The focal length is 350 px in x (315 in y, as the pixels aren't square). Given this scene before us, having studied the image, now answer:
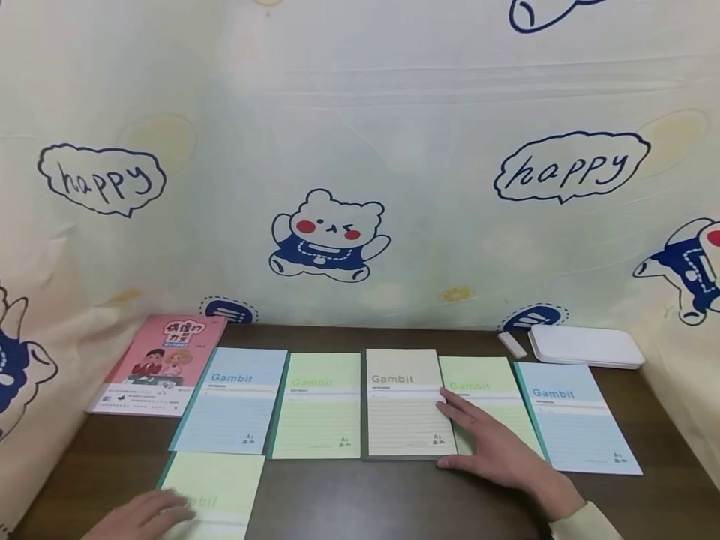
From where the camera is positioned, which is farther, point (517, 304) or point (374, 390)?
point (517, 304)

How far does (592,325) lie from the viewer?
2.391 ft

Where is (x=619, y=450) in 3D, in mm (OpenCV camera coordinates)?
(424, 328, 567)

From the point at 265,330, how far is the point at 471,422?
0.461 metres

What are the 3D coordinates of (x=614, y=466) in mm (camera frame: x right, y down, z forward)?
(400, 343, 545)

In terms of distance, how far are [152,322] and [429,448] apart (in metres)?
0.630

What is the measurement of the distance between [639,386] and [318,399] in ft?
1.981

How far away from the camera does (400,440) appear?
1.840 ft

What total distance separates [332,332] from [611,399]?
552 millimetres

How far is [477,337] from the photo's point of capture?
30.21 inches

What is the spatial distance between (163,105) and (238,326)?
0.509 m

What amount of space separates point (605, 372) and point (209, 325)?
81.5 cm

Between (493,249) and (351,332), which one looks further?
(351,332)

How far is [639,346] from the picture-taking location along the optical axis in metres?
0.692

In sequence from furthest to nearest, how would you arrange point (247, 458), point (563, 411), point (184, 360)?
point (184, 360)
point (563, 411)
point (247, 458)

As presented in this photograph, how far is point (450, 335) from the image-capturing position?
0.784 meters

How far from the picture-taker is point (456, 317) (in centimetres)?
72.9

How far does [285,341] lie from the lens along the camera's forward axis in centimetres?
75.7

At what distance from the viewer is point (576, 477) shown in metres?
0.540

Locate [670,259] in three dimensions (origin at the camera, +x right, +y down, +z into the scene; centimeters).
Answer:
(53.0, -1.9, 58.8)

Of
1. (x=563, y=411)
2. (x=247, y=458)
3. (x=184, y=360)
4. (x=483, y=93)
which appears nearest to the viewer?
(x=483, y=93)

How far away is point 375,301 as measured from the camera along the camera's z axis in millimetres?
685

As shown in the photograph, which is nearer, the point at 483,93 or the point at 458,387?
the point at 483,93
